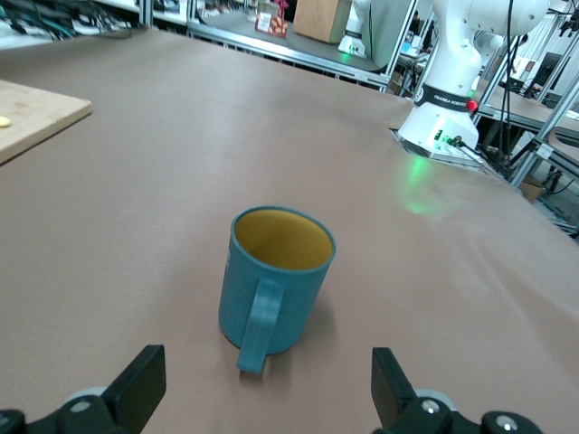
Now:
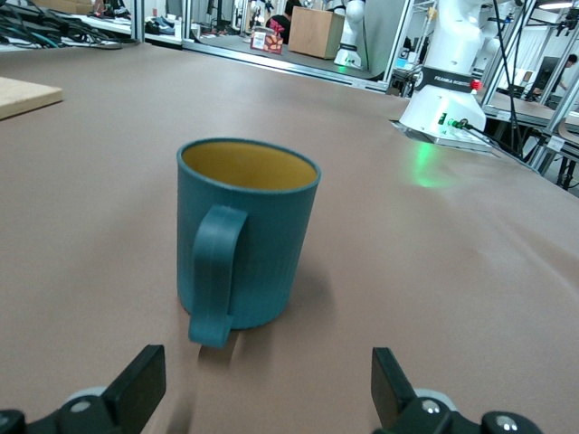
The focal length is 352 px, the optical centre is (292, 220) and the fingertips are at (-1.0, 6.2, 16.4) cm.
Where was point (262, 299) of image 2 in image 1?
[286, 335]
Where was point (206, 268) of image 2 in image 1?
[257, 328]
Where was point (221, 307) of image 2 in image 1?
[262, 349]
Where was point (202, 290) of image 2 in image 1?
[250, 339]
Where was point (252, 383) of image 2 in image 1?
[279, 398]
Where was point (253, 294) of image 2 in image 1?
[281, 332]
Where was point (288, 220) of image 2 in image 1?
[311, 285]
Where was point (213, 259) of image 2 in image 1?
[262, 322]
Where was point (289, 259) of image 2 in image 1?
[308, 308]
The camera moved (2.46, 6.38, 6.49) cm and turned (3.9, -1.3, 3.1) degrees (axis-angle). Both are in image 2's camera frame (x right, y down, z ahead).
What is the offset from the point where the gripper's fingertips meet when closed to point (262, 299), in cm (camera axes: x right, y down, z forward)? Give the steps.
Same point in image 1: (286, 335)
Lens distortion: small
With the camera's turn undone = (286, 335) rotated by (-3.9, 1.3, -3.1) degrees = (301, 362)
Parallax in y = 362 - 299 = 63 px
Pixels from centre = 362 - 220 = 142 px
Depth = (focal length * move down - pixels from centre * move ahead) / parallax = (352 * 6.38 - 142 * 6.49) / 63 = (2245.76 - 921.58) / 63 = 1324.18 / 63 = 21.0 cm
Right of the camera = (x - centre x) * depth / focal length = (262 - 292) * 21.0 / 352 = -1.8 cm
Down from the camera = (y - centre y) * depth / focal length = (299 - 220) * 21.0 / 352 = 4.7 cm
Offset = (right, down, depth) - fingertips = (-1.8, 4.7, 21.0) - (-1.0, 6.2, 16.4) = (-0.8, -1.5, 4.6) cm
Between the fingers? no
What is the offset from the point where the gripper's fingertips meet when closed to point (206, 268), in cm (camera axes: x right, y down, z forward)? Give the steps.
Same point in image 1: (257, 328)
Lens distortion: small
With the camera's turn undone = (257, 328) rotated by (-3.9, 1.3, -3.1) degrees = (271, 356)
Parallax in y = 356 - 268 = 88 px
Pixels from centre = 356 - 220 = 136 px
Depth = (focal length * move down - pixels from centre * move ahead) / parallax = (352 * 6.38 - 136 * 6.49) / 88 = (2245.76 - 882.64) / 88 = 1363.12 / 88 = 15.5 cm
Right of the camera = (x - centre x) * depth / focal length = (206 - 292) * 15.5 / 352 = -3.8 cm
Down from the camera = (y - centre y) * depth / focal length = (268 - 220) * 15.5 / 352 = 2.1 cm
Offset = (right, down, depth) - fingertips = (-3.8, 2.1, 15.5) - (-1.0, 6.2, 16.4) = (-2.8, -4.1, -0.9) cm
Between the fingers? no
